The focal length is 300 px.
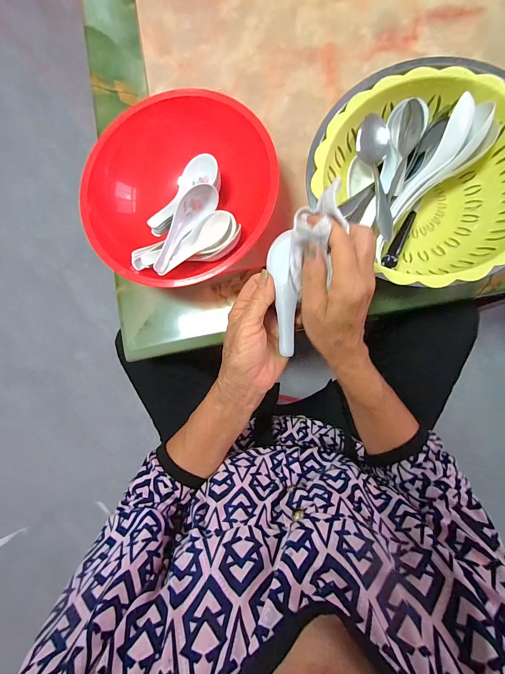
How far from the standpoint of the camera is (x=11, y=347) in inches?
40.84

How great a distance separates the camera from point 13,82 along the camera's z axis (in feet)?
3.855

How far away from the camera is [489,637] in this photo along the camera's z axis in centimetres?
17.0

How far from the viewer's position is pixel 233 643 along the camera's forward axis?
0.172m

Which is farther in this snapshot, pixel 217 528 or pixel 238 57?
pixel 238 57

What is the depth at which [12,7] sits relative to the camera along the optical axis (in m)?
1.294

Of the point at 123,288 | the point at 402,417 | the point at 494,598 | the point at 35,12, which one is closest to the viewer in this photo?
the point at 494,598

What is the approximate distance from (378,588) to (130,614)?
165 millimetres

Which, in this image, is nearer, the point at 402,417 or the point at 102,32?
the point at 402,417

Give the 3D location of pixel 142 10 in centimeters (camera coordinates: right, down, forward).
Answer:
(-18.2, -53.8, 49.1)

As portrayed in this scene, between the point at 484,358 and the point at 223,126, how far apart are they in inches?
36.29

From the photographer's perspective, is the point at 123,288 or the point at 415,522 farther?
the point at 123,288

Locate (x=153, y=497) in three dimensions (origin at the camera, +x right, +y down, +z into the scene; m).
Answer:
(-0.103, 0.166, 0.309)

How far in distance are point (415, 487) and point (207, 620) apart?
0.735 ft

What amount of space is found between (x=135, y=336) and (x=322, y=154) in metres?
0.345

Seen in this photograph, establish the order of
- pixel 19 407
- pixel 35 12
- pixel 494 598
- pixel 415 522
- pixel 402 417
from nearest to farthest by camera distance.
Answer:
1. pixel 494 598
2. pixel 415 522
3. pixel 402 417
4. pixel 19 407
5. pixel 35 12

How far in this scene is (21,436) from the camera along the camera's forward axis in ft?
3.604

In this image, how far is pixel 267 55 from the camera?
452 mm

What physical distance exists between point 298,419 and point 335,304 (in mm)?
250

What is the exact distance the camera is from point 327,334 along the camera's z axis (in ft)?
0.862

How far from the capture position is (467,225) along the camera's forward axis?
0.372 m

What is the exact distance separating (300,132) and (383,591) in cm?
51.7

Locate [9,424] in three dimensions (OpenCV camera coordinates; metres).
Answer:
(-0.889, 0.321, 1.092)
